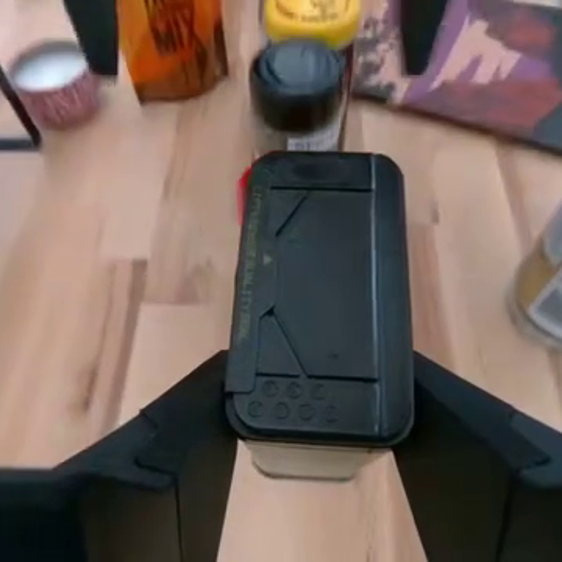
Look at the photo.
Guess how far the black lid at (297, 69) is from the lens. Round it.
About 23 centimeters.
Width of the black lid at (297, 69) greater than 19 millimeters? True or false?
true
